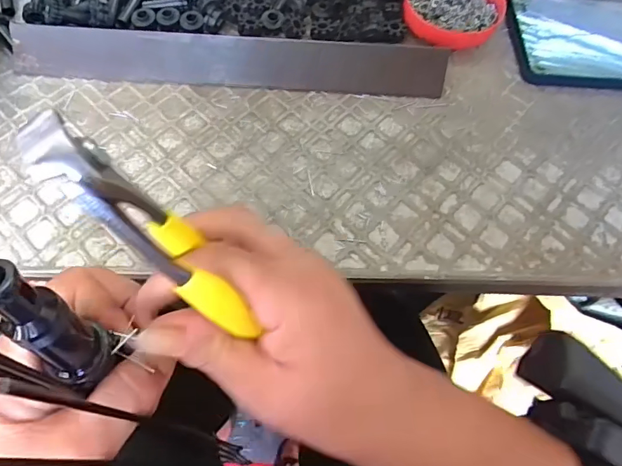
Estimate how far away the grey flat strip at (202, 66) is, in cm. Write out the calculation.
Endpoints: (15, 48), (446, 74)
Physical size: about 32.3 cm
Size in pixels = sqrt((446 - 15)^2 + (74 - 48)^2) = 432 px
Focal length: about 460 px
Distance from the camera = focal length * physical size / size in pixels = 460 * 32.3 / 432 = 34.4 cm
